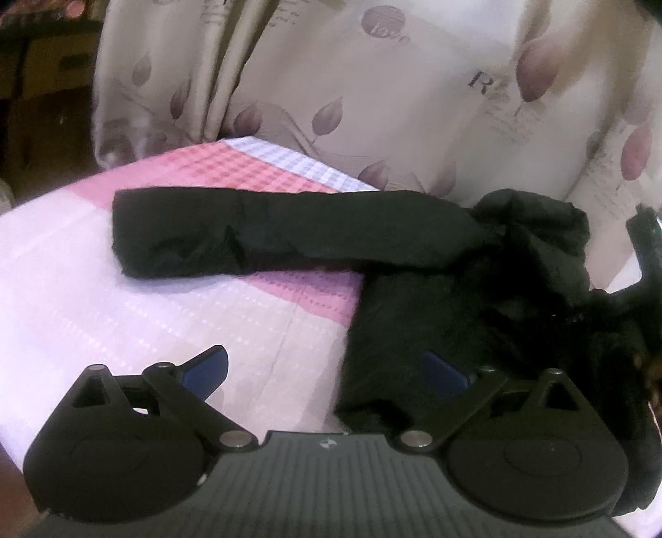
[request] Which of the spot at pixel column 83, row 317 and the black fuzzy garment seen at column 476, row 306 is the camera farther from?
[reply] The black fuzzy garment seen at column 476, row 306, it's more distant.
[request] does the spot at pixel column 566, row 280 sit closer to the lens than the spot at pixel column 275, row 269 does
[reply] No
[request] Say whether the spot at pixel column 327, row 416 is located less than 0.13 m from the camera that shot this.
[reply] No
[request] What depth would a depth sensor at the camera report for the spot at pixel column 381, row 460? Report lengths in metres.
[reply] It's 0.056 m away.
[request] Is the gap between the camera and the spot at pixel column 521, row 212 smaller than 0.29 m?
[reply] No
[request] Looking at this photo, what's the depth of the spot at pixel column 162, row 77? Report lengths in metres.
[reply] About 0.574 m from the camera.
